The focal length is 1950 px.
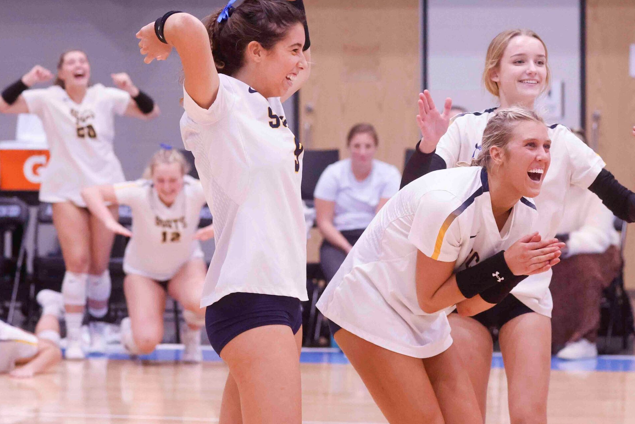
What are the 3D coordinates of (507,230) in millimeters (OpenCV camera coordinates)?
(500, 48, 5125)

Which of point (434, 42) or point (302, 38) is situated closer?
point (302, 38)

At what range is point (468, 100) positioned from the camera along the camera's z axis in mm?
18576

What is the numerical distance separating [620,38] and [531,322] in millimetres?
13181

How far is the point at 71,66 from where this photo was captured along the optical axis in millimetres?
12726

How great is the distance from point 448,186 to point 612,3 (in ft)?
45.6

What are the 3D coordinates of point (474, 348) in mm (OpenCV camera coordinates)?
(459, 398, 5690)

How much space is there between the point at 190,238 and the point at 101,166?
118 cm

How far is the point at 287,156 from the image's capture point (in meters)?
4.43

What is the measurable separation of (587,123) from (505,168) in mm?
13634

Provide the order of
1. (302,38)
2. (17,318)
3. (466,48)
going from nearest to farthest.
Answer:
1. (302,38)
2. (17,318)
3. (466,48)

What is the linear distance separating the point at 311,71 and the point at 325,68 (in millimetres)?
611

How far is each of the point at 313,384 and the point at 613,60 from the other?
826cm

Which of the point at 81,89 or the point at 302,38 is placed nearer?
the point at 302,38

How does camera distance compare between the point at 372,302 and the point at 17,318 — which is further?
the point at 17,318

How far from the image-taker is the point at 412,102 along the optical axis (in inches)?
737

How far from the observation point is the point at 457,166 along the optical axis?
6.16 meters

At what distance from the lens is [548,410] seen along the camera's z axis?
9.96 metres

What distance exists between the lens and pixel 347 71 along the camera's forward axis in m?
19.0

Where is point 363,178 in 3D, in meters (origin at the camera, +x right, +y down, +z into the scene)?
(0.33, -0.24, 13.99)

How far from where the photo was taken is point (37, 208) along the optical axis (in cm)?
1657

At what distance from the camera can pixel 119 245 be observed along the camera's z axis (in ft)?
49.6

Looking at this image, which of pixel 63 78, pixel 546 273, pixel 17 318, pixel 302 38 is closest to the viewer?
pixel 302 38
